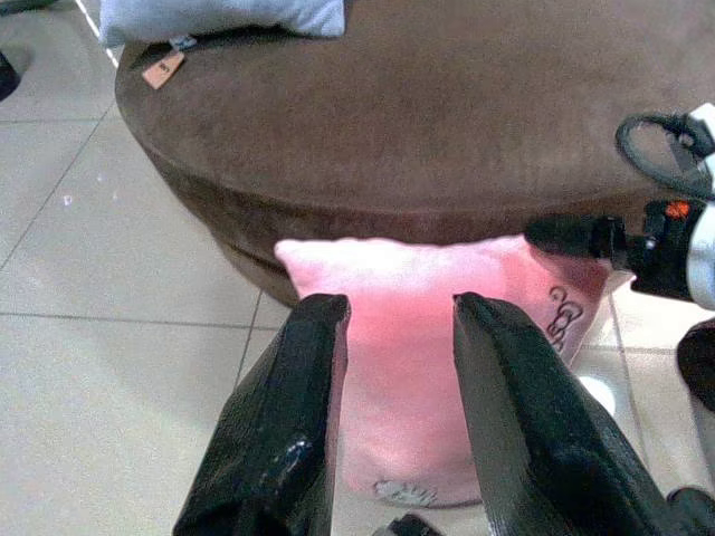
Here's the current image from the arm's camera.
**Question:** Which object, point column 522, row 232 or point column 295, row 392, has more distance to the camera?
**Answer:** Point column 522, row 232 is deeper.

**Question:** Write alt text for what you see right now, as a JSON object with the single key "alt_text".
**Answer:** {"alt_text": "Two dark gripper fingers in front of a pink cushion on a tiled floor, beside a rounded brown piece of furniture."}

**Question:** Which one is closer to the lens, point column 456, row 498 or point column 455, row 163, in this image?
**Answer:** Point column 455, row 163, I think.

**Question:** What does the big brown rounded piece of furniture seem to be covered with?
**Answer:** It seems to be covered with a soft, suede-like or velvety fabric.

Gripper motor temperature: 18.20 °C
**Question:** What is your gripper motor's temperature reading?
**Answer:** 18.20 °C

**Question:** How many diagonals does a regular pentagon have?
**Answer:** A regular pentagon has five diagonals.

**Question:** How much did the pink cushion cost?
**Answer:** I can't tell what the pink cushion cost from a photo.

**Question:** Answer this for the image: the pillow seen at column 402, row 370 closer to the camera than point column 137, row 20?
**Answer:** yes

